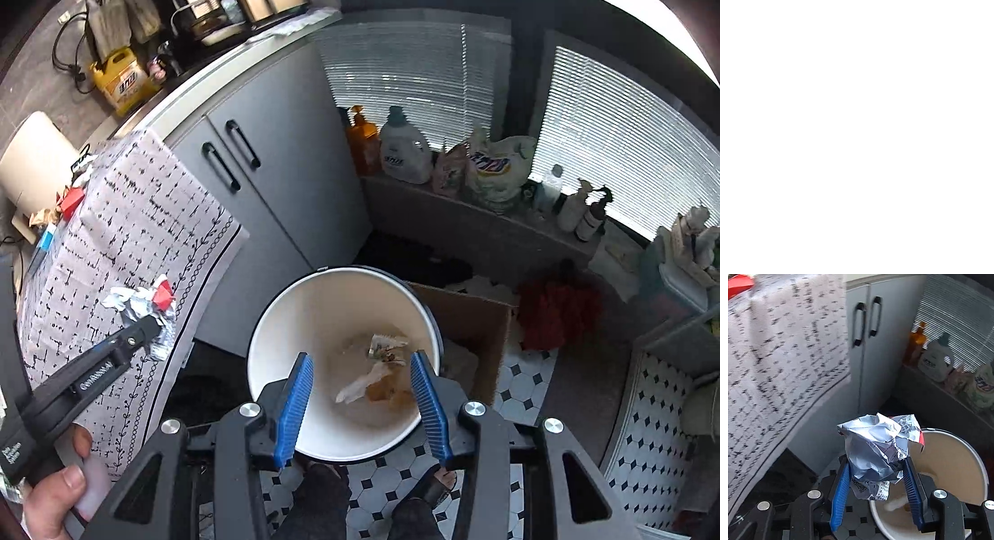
Tell me if the white trash bin located at (977, 460) is farther away than the crumpled white paper wrapper located at (876, 446). Yes or no? -> Yes.
Tell me if the spot at pixel (981, 420) is farther away than the patterned grey cloth located at (735, 364). Yes or no? -> Yes.
Tell me if the spot at pixel (829, 353) is farther away than the spot at pixel (870, 348). Yes or no? -> No.
Tell me if the spot at pixel (785, 342) is farther away than the spot at pixel (977, 395). Yes or no? -> No.
Tell me if the spot at pixel (834, 429) is farther away than the spot at pixel (876, 524). Yes or no? -> Yes.
